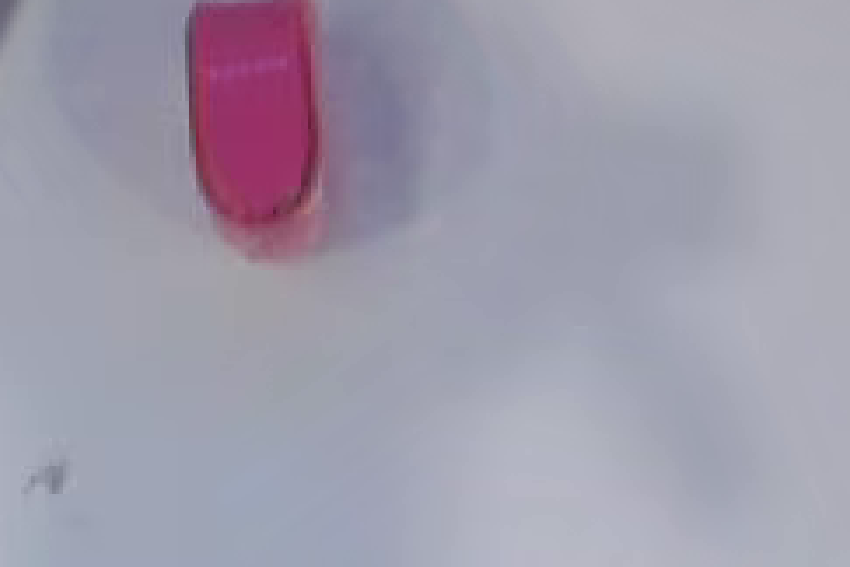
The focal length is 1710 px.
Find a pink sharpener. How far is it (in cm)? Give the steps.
Pixel: (253, 54)
Endpoints: (195, 131), (321, 123)
Span in the image = sqrt((321 - 195)^2 + (131 - 123)^2) = 126 px
Physical span: about 1.9 cm
Depth = focal length * physical span / span in the image = 1710 * 1.9 / 126 = 25.8 cm
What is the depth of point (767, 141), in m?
0.276
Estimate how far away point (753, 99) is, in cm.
27.6
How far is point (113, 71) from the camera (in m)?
0.289
